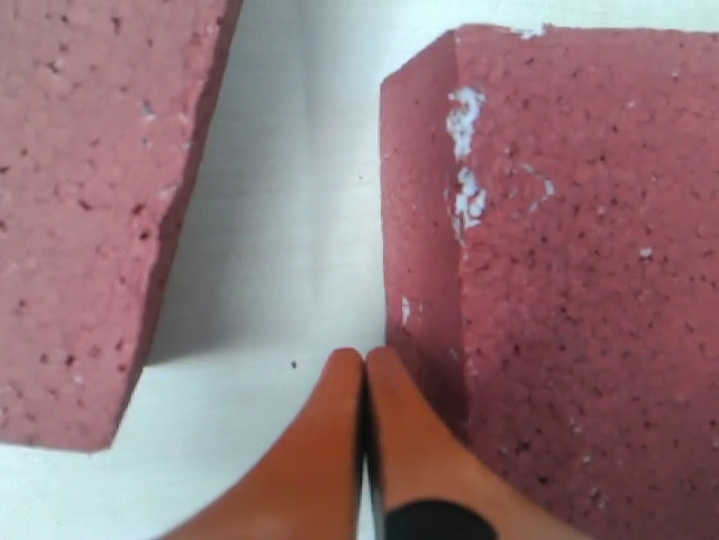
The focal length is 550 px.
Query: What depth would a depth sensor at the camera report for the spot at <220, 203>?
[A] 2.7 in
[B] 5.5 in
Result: B
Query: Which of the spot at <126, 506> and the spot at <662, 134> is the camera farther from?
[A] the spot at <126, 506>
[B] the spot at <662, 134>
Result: A
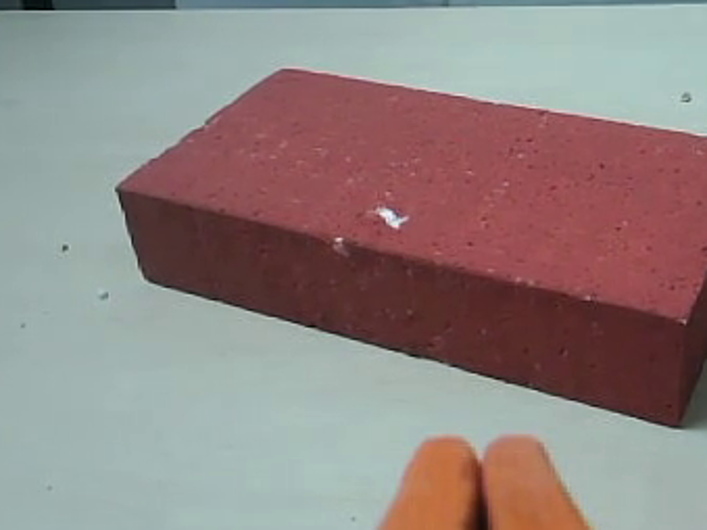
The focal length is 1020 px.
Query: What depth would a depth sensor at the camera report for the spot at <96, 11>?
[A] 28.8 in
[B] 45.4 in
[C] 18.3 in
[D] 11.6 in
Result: A
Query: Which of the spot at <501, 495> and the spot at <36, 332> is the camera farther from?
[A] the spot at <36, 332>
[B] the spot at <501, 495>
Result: A
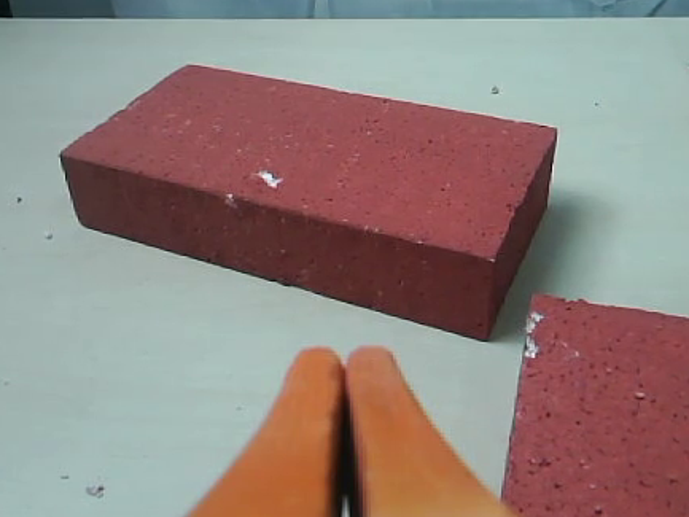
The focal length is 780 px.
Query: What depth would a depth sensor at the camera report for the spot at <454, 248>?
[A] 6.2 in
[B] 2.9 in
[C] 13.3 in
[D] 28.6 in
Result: C
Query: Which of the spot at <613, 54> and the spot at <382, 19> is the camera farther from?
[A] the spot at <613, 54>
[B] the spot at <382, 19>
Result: B
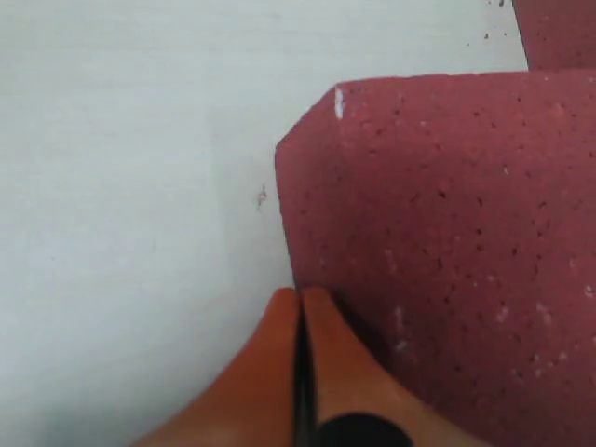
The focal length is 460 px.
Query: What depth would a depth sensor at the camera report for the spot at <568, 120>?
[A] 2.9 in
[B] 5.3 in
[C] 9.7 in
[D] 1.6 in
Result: B
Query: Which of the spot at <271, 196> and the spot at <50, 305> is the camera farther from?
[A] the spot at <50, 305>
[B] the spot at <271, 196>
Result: B
